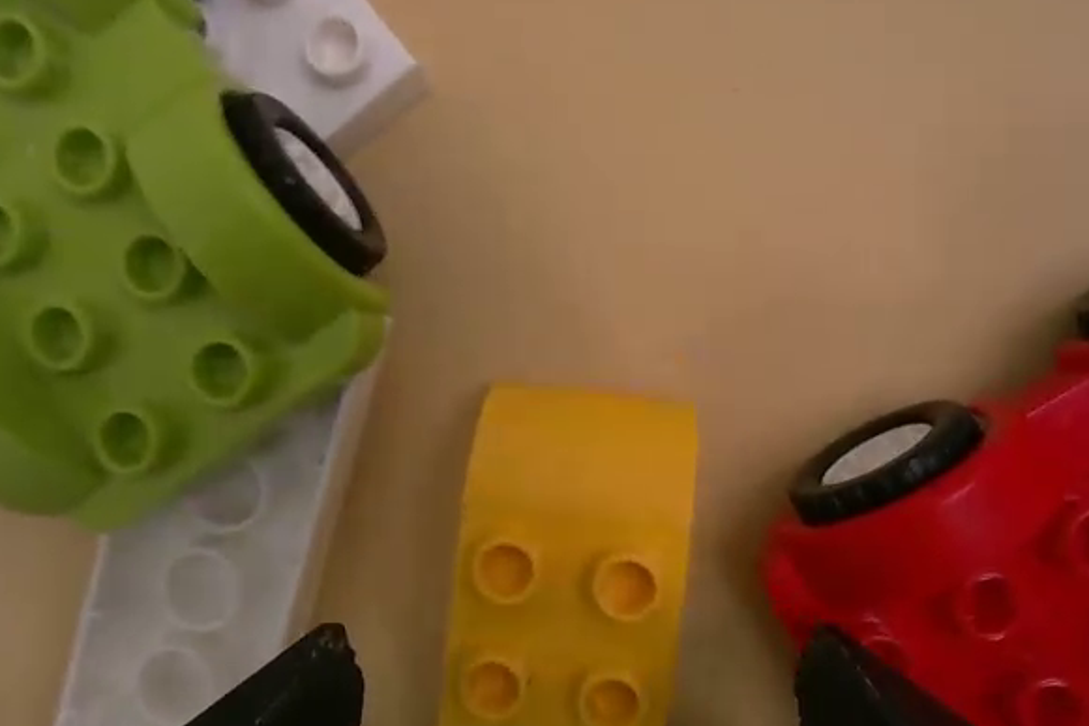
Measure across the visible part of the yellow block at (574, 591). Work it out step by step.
True size ≈ 3.1 cm
Opposite edges: (456, 578), (681, 604)
Apparent size = √((681 − 456)² + (604 − 578)²) = 226 px
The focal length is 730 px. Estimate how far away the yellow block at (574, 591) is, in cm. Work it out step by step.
Distance from the camera = focal length × true size / apparent size = 730 × 3.1 / 226 = 10.0 cm
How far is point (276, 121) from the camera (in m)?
0.096
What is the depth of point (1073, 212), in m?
0.112
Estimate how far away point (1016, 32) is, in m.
0.111
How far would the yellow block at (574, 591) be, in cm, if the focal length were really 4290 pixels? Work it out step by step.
Distance from the camera = focal length × true size / apparent size = 4290 × 3.1 / 226 = 58.8 cm
